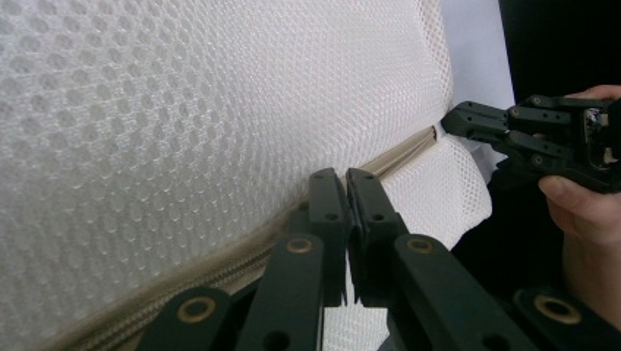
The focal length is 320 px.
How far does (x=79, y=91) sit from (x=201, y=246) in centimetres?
4.7

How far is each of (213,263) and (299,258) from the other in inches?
1.22

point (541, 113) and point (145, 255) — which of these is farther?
point (541, 113)

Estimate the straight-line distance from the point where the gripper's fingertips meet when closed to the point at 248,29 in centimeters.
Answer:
6.9

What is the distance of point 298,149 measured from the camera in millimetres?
104

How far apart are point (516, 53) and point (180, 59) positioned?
46.4cm

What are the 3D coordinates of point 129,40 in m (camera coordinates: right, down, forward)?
(-0.048, -0.036, 0.084)

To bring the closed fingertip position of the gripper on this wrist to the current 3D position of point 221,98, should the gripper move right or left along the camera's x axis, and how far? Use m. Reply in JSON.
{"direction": "left", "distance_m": 0.037}

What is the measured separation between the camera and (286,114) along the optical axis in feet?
0.339

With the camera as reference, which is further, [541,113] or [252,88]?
[541,113]

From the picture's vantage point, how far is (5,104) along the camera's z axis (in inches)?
2.67

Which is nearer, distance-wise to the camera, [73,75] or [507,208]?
[73,75]

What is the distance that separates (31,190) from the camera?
0.067 metres

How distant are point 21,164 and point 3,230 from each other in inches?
0.54

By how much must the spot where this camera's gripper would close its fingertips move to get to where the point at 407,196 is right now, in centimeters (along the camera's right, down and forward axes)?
(4.6, 0.5, 6.8)

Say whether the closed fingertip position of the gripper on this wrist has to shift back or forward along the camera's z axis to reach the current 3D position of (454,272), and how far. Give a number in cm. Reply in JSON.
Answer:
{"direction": "back", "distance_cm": 5.4}

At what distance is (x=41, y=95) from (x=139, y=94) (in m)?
0.022

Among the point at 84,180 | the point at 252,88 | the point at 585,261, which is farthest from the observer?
the point at 585,261

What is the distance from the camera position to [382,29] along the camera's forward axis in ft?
0.597

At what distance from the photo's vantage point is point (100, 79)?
72 mm

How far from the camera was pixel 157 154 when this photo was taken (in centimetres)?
7.1

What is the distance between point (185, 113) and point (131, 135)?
1.4cm

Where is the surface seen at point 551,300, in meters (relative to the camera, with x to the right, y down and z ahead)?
(0.042, 0.022, 0.055)

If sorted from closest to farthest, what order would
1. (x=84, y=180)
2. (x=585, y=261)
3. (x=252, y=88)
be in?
(x=84, y=180) < (x=252, y=88) < (x=585, y=261)

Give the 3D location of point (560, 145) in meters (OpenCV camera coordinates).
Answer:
(0.184, -0.022, 0.232)

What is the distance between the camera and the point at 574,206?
22.8 centimetres

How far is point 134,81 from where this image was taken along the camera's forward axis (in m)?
0.070
